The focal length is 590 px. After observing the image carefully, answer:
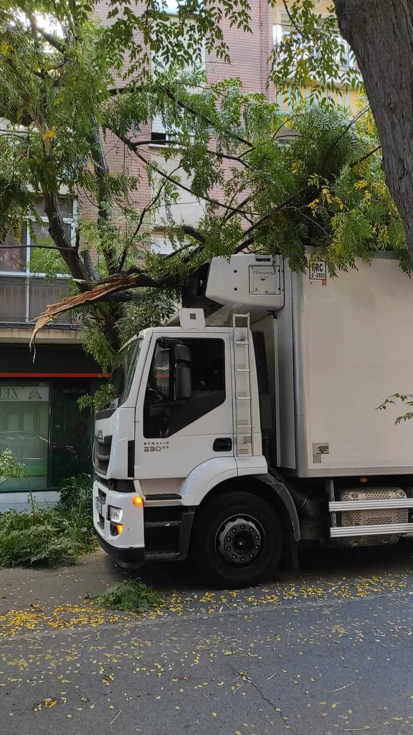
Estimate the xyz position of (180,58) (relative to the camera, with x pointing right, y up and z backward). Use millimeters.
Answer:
(-299, 3528, -6701)

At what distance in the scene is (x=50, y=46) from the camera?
9194mm

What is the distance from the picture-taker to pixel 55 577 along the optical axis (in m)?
7.04

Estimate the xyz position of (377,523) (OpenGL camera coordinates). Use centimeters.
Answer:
(195, -178, -677)

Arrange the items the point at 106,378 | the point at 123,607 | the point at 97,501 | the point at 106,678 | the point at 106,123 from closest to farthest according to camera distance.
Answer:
the point at 106,678 → the point at 123,607 → the point at 97,501 → the point at 106,123 → the point at 106,378

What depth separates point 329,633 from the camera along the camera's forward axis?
16.9 feet

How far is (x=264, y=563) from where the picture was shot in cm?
641

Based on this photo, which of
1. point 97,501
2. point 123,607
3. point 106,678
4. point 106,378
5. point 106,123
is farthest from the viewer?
point 106,378

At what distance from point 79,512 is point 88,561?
1.84 metres

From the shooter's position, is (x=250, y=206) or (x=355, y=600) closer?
(x=355, y=600)

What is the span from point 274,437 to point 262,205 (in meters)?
2.71

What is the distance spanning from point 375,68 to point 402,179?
0.66m

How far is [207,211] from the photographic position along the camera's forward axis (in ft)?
26.6

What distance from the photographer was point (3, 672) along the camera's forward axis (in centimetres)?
437

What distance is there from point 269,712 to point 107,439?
339 centimetres

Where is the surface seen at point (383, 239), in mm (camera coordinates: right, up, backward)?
(1889, 1369, -6296)

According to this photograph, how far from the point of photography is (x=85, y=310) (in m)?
9.13

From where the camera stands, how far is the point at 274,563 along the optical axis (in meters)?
6.47

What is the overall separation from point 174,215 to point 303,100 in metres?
6.59

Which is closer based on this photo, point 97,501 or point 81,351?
point 97,501

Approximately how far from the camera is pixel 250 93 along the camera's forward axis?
901cm

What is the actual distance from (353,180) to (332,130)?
0.61 meters

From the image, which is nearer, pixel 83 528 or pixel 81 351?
pixel 83 528
